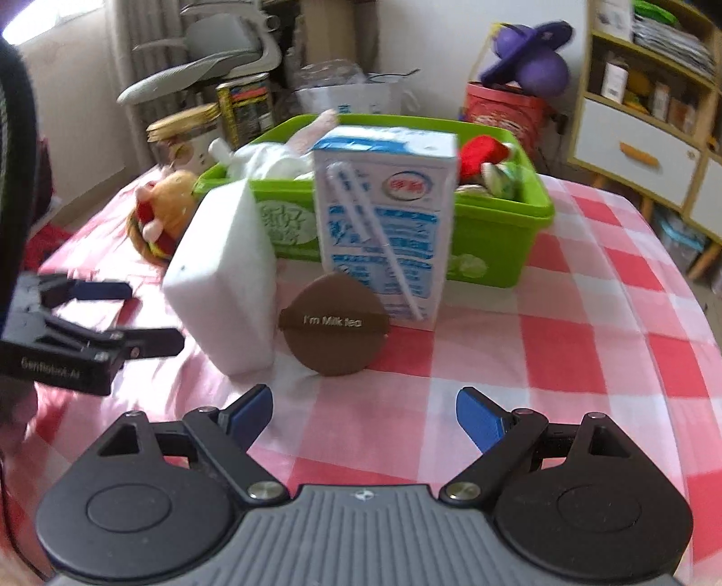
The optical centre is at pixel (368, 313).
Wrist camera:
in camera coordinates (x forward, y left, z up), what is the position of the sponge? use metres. (0.133, 0.058, 0.014)
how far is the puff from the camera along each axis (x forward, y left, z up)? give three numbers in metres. (0.171, 0.015, -0.006)
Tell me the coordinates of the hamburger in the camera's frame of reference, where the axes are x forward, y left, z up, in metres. (0.214, 0.153, 0.071)
